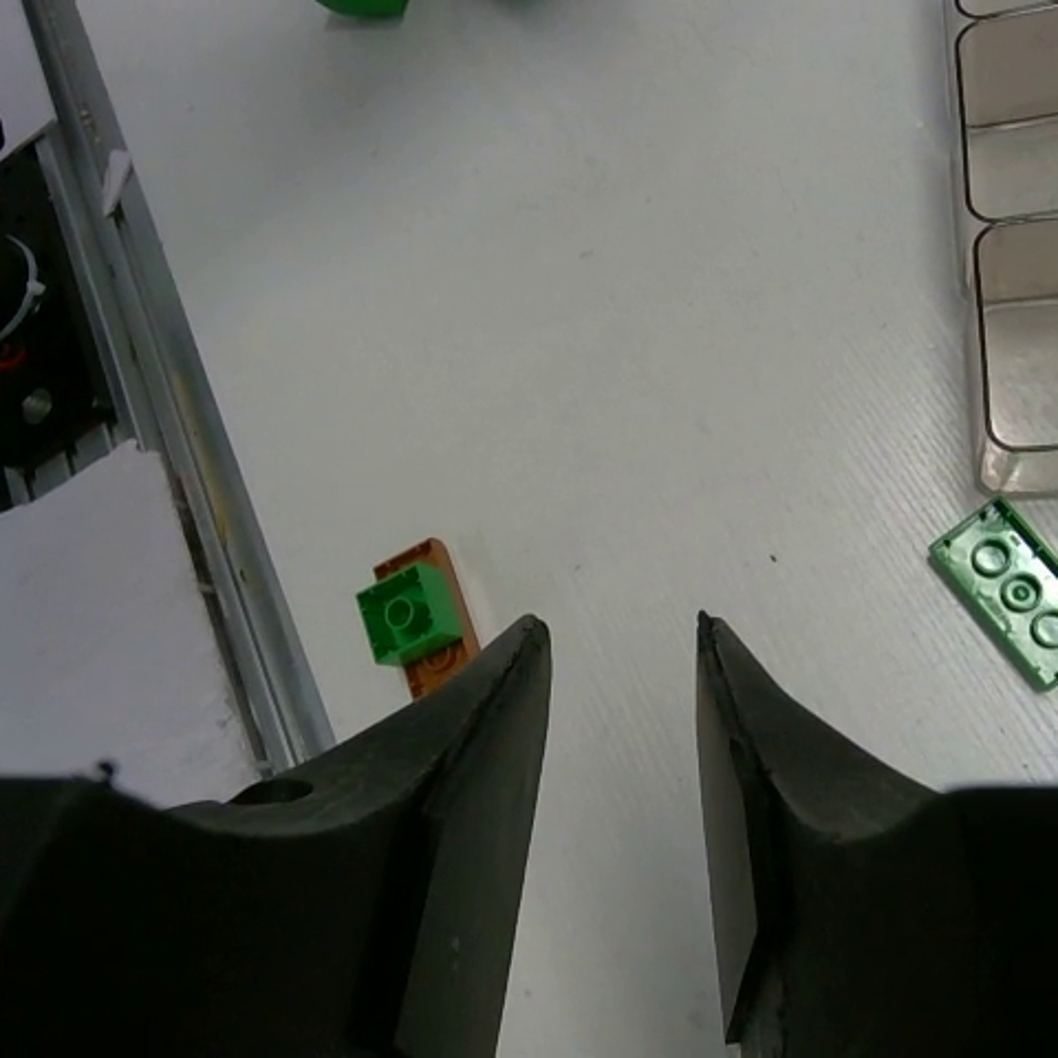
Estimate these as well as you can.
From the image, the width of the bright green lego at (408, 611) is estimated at 0.038 m.
